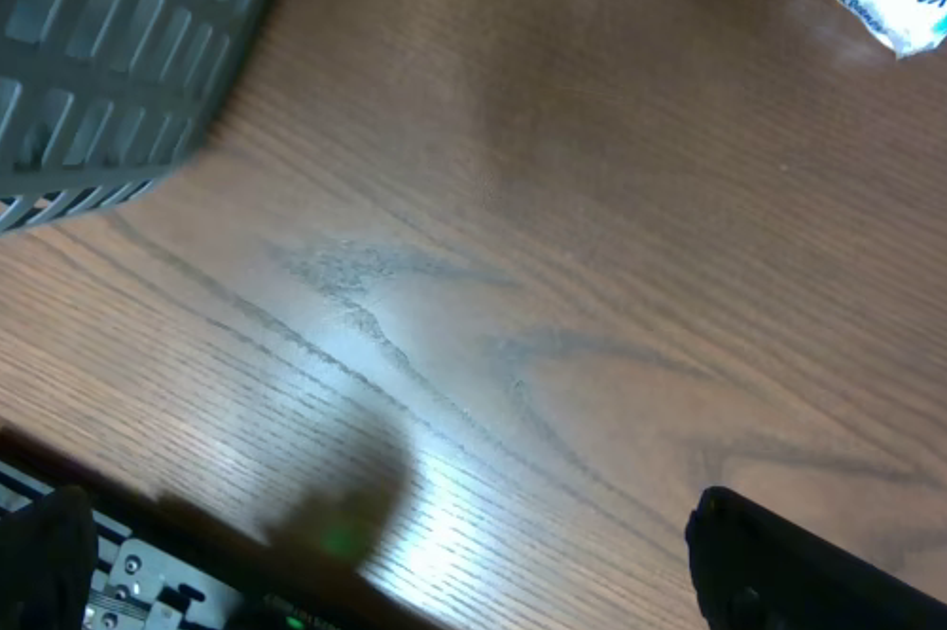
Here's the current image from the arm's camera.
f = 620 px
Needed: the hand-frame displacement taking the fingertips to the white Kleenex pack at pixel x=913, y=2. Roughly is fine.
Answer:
Reaching the white Kleenex pack at pixel x=913, y=2 means the fingers travel 202 millimeters right, 75 millimeters up and 189 millimeters forward.
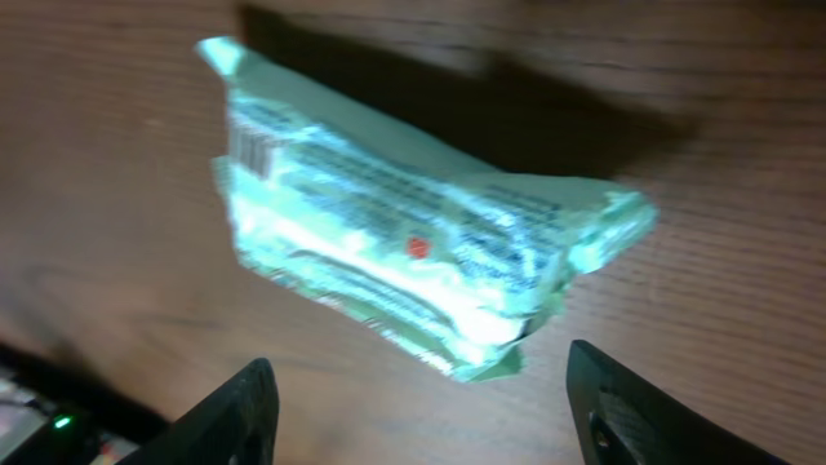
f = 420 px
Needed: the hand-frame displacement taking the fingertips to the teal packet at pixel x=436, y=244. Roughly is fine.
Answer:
Reaching the teal packet at pixel x=436, y=244 means the fingers travel 7 millimeters right, 27 millimeters up and 16 millimeters forward.
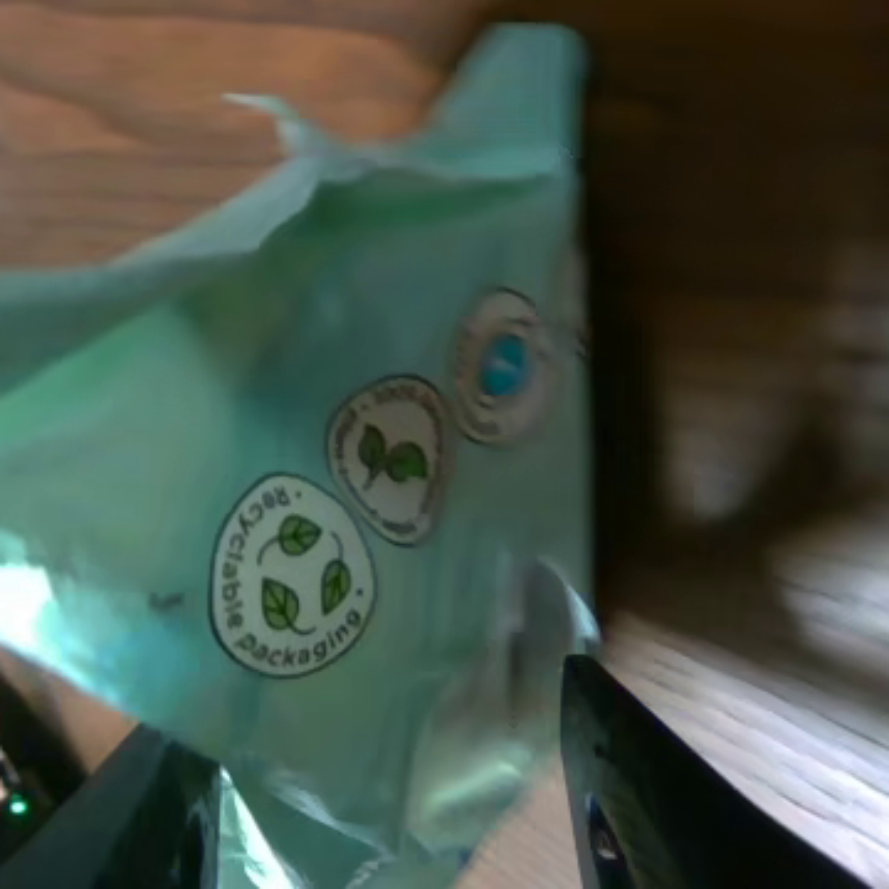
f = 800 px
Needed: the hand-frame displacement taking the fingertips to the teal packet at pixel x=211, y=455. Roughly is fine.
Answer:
Reaching the teal packet at pixel x=211, y=455 means the fingers travel 13 millimeters left, 42 millimeters up and 12 millimeters back.
